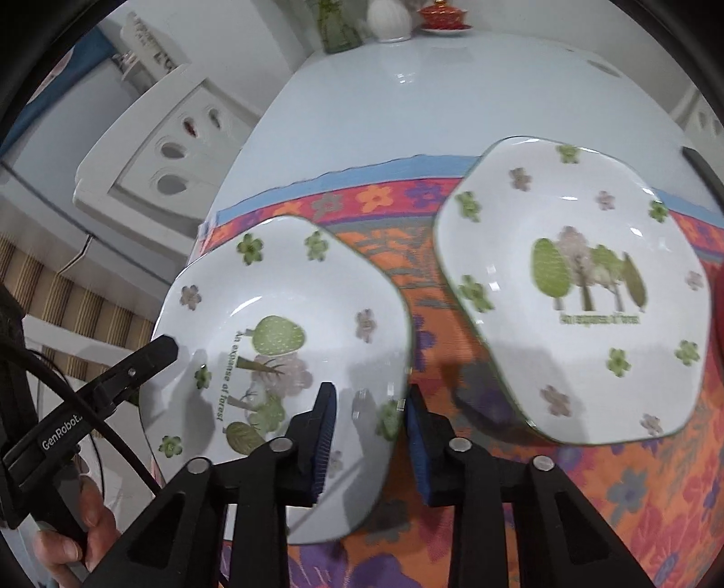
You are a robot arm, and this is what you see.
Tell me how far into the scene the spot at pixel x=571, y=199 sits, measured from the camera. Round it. 5 inches
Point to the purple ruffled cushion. This image doesn't seem to have a purple ruffled cushion in it.
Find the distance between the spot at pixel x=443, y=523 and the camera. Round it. 4 inches
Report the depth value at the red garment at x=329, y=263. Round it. There isn't a red garment in this view.
